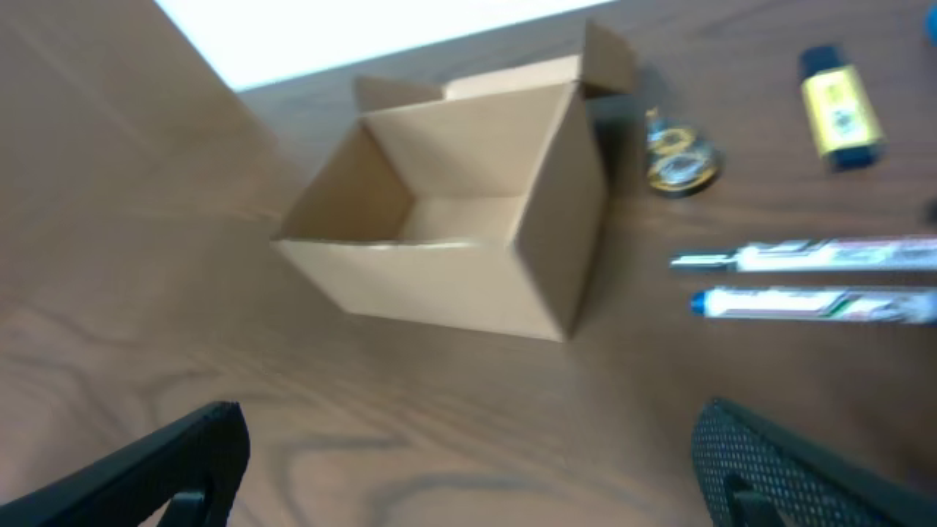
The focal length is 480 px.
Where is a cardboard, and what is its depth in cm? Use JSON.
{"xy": [441, 226], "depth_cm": 42.2}
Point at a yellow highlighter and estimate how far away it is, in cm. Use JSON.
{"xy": [844, 123], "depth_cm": 29.5}
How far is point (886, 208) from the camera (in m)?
0.267
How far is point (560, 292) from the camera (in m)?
0.286
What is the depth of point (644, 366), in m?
0.269
